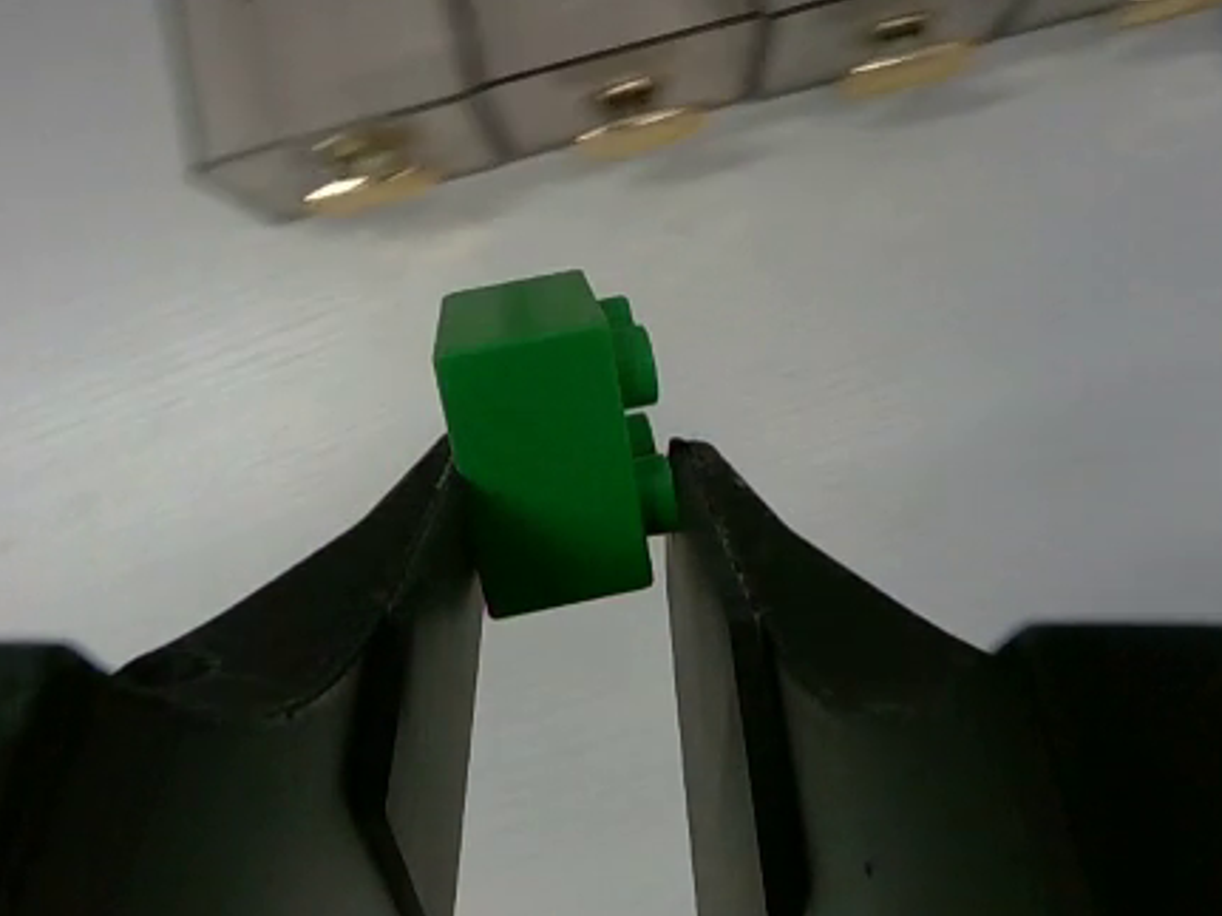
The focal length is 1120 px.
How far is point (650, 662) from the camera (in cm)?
32.8
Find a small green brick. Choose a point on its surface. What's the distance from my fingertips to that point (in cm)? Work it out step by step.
Where the fingertips would meet: pixel (574, 461), depth ≈ 14.9 cm
Small green brick: pixel (542, 364), depth ≈ 12.2 cm
Forward = object depth - fingertip depth = 12.2 - 14.9 = -2.7 cm
Right of the fingertips ≈ -0.3 cm
Down from the fingertips ≈ -1.4 cm
Distance = √(forward² + right² + down²) = √((-2.7)² + (-0.3)² + (-1.4)²) = 3.1 cm
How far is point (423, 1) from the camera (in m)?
0.366
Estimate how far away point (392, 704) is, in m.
0.078
